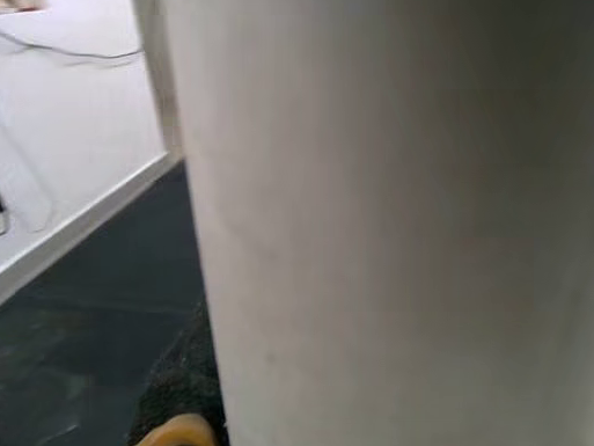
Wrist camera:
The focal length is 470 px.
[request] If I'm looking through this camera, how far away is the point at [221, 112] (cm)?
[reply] about 5 cm
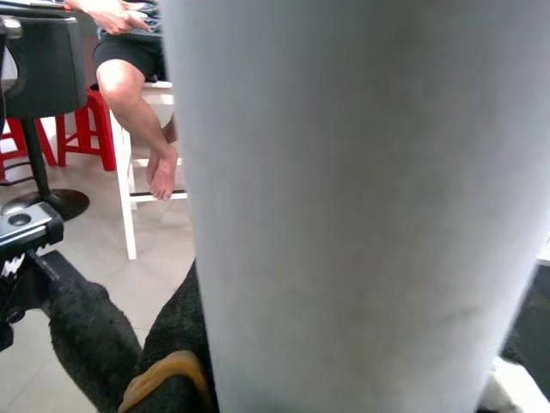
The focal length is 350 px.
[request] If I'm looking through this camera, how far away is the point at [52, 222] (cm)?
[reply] about 15 cm
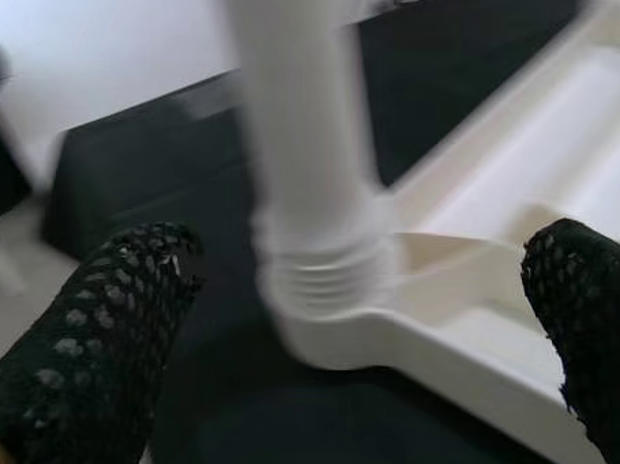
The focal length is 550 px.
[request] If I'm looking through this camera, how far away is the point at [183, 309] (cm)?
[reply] about 9 cm
